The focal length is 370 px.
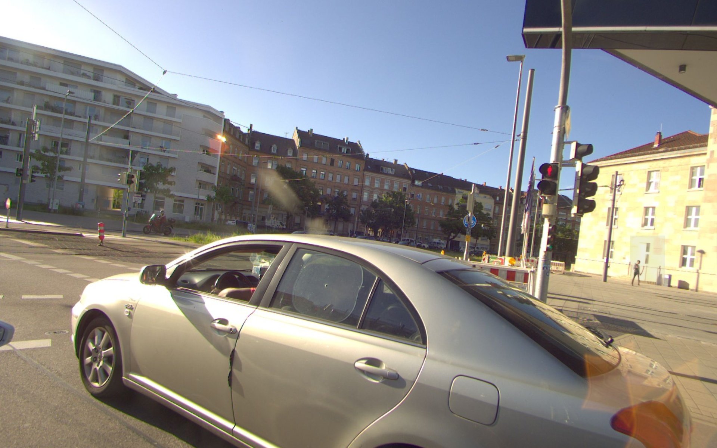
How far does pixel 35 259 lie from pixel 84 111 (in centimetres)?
5788

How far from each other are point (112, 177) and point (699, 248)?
7178cm

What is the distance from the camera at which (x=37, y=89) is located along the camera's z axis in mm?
53459

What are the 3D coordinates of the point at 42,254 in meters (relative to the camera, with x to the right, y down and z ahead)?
(-9.48, 0.58, 11.01)

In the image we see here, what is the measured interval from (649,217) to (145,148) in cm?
6617

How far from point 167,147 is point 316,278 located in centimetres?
6938

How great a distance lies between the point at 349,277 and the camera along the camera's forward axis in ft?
9.64

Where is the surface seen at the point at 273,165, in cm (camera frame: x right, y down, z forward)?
(-1874, -1438, 7994)

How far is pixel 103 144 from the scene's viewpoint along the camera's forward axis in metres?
54.9

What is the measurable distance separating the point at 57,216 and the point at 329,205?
43.1 m

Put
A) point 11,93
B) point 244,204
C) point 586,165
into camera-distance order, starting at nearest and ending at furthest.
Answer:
point 586,165
point 11,93
point 244,204

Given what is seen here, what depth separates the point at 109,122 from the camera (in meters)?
56.6

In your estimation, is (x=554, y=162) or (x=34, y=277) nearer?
(x=554, y=162)

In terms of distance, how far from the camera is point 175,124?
193ft

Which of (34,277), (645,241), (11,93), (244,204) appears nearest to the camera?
(34,277)

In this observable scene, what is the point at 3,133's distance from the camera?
169 ft

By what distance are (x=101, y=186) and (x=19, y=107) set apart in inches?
551

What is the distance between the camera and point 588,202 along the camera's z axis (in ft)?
19.3

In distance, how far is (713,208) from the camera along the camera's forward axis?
3086 centimetres

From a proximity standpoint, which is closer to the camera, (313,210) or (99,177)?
(99,177)

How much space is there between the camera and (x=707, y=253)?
30906mm

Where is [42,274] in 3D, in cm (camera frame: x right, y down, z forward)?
(-652, 81, 757)

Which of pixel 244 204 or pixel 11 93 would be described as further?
pixel 244 204
